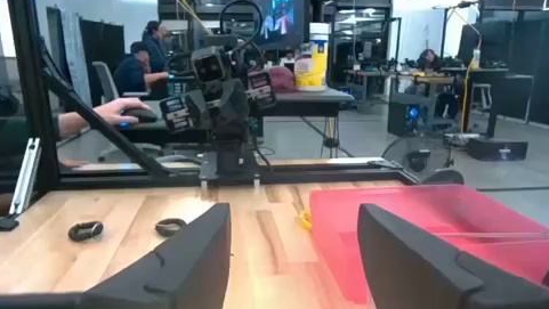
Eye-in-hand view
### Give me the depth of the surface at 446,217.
Roughly 58.0 centimeters.

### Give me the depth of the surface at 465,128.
Roughly 432.7 centimeters.

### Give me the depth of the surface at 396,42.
Roughly 535.0 centimeters.

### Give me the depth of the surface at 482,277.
Roughly 6.5 centimeters.

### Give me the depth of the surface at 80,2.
Roughly 466.1 centimeters.

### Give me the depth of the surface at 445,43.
Roughly 514.7 centimeters.

